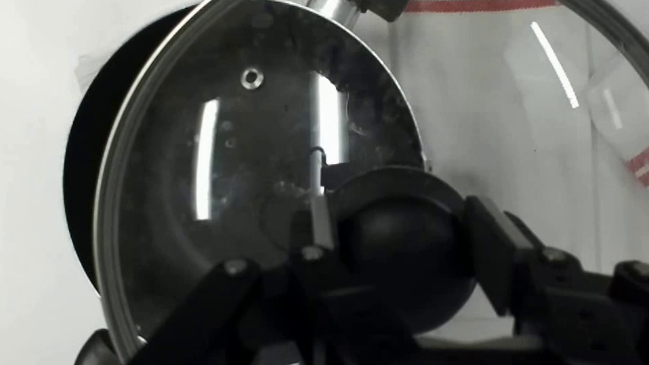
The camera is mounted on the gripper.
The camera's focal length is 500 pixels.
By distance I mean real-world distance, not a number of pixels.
**Question:** What's the as-the-crow-flies distance from the point at <460, 347> to the point at <257, 247>?
**Answer:** 5.5 in.

**Question:** how far between the point at <437, 101> and the point at <282, 210>
**Answer:** 9.2 in.

**Question:** Depth reading at the point at <629, 217>?
**Answer:** 16.0 in.

**Question:** Between the point at <449, 87> and the point at <629, 217>, what's the distance?
**Answer:** 6.9 in.

**Question:** Compare the depth of the point at <460, 347> and the point at <282, 210>; which is closer to the camera?
**Answer:** The point at <460, 347>.

**Question:** Which is farther out, the point at <257, 247> or the point at <437, 101>?
**Answer:** The point at <437, 101>.

